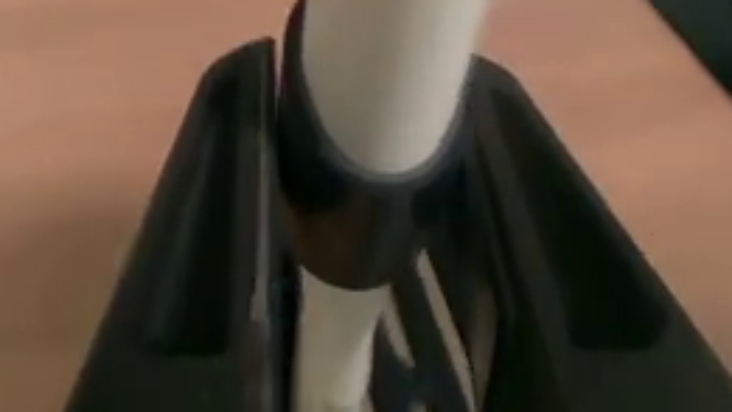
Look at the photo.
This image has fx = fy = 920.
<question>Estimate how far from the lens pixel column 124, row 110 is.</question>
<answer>roughly 20.0 inches</answer>
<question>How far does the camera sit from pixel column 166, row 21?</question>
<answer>roughly 22.1 inches</answer>
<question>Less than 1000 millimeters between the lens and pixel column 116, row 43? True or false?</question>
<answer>true</answer>
